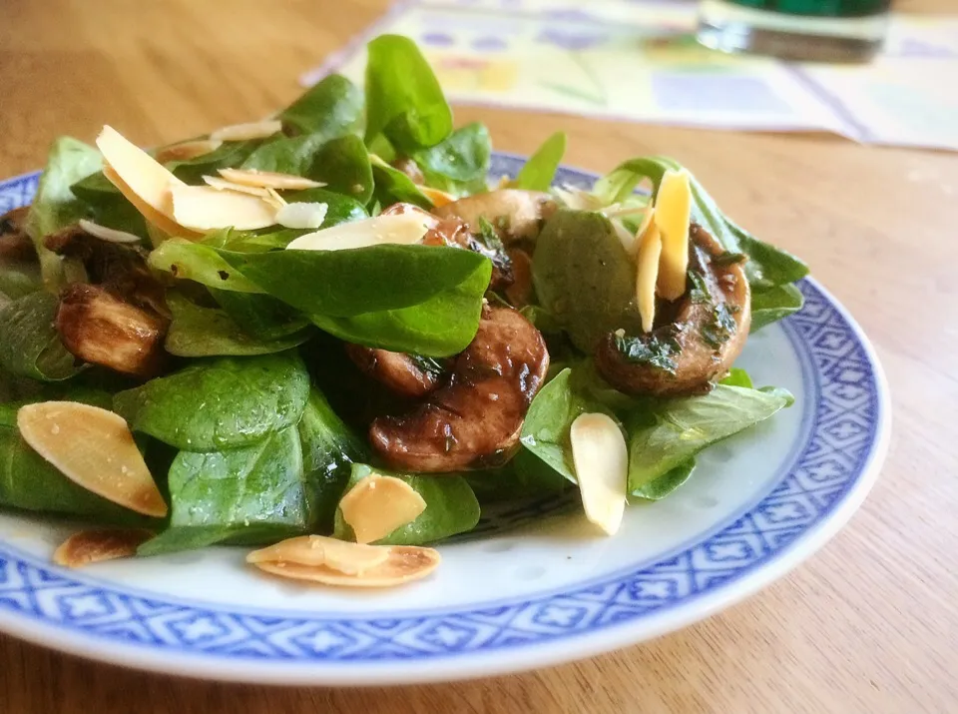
How far does the camera sit from the browned mushroom slice near (471, 402)?
Answer:
About 17.5 cm.
What is the depth value of the dark green leaf near (220, 402)?
Answer:
It's roughly 16.1 cm from the lens.
How much length does the sliced almond flake near (372, 577) have?
Answer:
It measures roughly 2.1 cm.
Quick one: depth of the green leaf near (358, 276)?
Answer:
It's about 16.1 cm away.
